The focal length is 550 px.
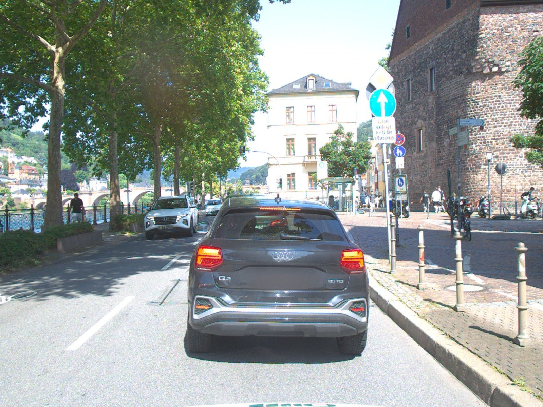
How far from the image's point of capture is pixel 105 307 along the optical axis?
25.3ft

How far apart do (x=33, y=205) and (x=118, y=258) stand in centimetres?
1185

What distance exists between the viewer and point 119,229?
2680cm

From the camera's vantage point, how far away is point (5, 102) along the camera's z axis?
2333 cm

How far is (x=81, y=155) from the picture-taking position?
127 ft

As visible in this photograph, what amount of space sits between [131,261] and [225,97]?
2088 centimetres

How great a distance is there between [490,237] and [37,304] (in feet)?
44.5

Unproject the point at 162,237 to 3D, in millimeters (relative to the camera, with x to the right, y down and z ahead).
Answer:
(-4479, 1340, 22338)

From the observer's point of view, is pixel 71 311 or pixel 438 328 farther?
pixel 71 311

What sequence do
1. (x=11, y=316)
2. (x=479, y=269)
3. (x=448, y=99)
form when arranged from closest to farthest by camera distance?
(x=11, y=316)
(x=479, y=269)
(x=448, y=99)

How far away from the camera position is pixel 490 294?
743 cm

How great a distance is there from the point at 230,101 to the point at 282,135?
107 feet

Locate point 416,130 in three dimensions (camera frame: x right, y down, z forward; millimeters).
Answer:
(13065, -6251, 49429)

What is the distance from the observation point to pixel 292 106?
226 ft

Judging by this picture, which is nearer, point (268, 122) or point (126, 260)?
point (126, 260)

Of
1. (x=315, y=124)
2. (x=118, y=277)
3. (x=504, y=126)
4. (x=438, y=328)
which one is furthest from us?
(x=315, y=124)

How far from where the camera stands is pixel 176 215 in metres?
21.9

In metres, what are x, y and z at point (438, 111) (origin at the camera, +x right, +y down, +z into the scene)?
(13.72, -7.25, 45.20)

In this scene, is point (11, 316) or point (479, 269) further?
point (479, 269)

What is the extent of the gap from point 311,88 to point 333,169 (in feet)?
92.3

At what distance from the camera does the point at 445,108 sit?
144ft

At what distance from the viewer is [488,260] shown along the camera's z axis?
10.9 meters

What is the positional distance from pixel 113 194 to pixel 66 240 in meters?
10.4
